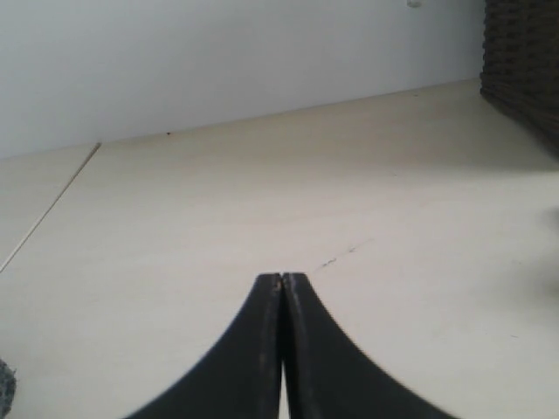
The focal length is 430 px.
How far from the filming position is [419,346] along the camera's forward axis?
28.9cm

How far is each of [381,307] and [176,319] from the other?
6.41 inches

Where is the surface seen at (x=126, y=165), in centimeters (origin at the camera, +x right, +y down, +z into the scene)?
(-21.5, -3.5, 61.3)

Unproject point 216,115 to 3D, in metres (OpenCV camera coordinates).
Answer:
(-0.097, -0.118, 0.678)

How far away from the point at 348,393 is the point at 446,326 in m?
0.265

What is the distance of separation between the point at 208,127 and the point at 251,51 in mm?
135

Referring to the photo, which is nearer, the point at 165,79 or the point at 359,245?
the point at 359,245

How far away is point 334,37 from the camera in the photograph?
0.611m

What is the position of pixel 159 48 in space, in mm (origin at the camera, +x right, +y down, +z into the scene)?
(-170, -203, 620)

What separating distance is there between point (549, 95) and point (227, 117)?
429 millimetres

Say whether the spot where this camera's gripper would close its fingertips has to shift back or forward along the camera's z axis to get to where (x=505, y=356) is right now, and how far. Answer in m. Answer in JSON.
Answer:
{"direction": "forward", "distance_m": 0.151}

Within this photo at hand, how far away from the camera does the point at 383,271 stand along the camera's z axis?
353 mm

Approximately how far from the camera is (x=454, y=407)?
251mm

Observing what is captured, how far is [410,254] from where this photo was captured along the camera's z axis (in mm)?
363

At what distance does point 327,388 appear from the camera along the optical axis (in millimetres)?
66

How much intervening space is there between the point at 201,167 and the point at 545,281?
0.401 m

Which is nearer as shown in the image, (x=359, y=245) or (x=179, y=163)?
(x=359, y=245)

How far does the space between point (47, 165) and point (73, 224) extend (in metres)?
0.208

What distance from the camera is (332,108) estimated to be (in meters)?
0.652

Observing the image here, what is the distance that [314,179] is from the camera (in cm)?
49.2

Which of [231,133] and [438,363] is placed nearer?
[438,363]

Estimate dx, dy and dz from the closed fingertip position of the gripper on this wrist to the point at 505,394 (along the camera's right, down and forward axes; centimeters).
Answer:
(13.0, 8.6, 13.2)

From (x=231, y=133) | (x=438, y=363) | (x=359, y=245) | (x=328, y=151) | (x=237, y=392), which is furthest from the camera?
(x=231, y=133)

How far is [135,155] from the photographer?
0.635m

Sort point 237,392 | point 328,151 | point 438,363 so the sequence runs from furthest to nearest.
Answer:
point 328,151 > point 438,363 > point 237,392

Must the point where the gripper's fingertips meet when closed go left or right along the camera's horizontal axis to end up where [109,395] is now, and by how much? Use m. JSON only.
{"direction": "left", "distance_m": 0.119}

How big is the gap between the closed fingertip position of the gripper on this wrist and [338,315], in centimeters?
21.7
